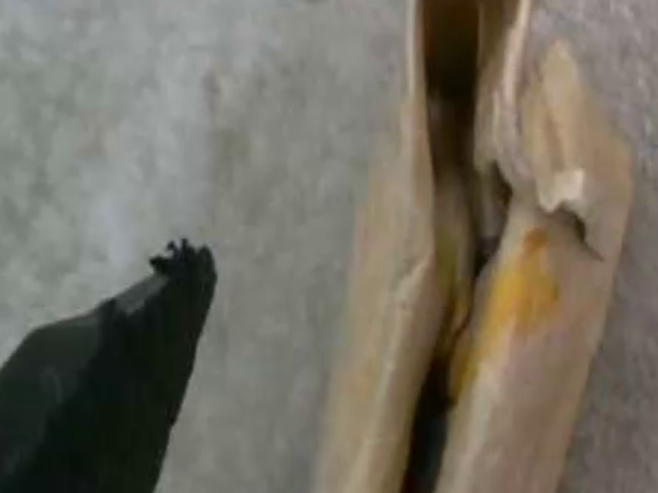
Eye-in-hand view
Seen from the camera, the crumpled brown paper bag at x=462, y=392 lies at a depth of 0.132m.
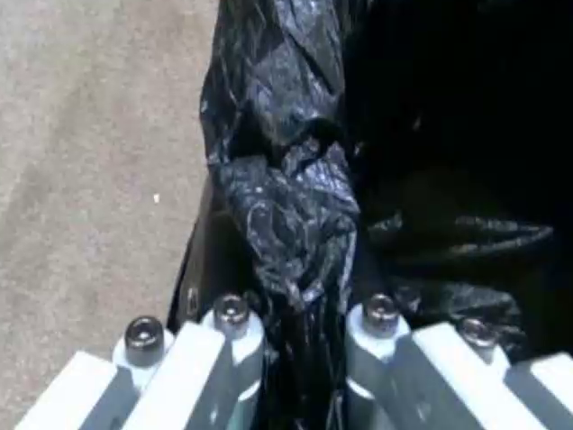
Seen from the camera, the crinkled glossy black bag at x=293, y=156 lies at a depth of 0.112m.
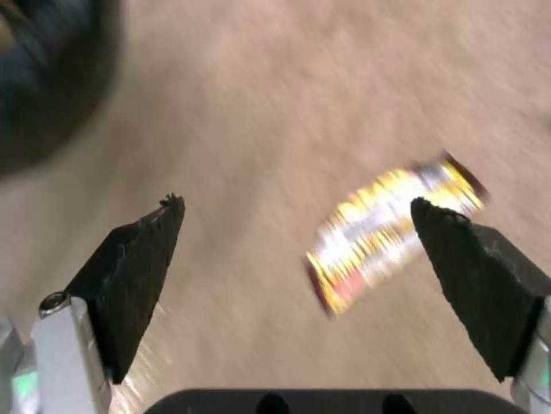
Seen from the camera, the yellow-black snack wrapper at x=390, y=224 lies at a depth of 0.308m.
